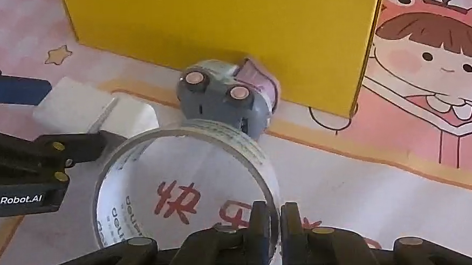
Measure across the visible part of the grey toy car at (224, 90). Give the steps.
True span ~ 6.2 cm
Edge pixels: (179, 77), (276, 107)
Apparent span = sqrt((276 - 179)**2 + (107 - 77)**2) = 102 px
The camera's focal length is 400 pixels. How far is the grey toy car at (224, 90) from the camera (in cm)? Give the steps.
Distance from the camera = focal length * true span / apparent span = 400 * 6.2 / 102 = 24.3 cm
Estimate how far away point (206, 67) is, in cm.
24.4
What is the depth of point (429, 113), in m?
0.276
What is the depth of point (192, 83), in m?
0.233
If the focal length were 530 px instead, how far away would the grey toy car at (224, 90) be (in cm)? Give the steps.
Distance from the camera = focal length * true span / apparent span = 530 * 6.2 / 102 = 32.2 cm
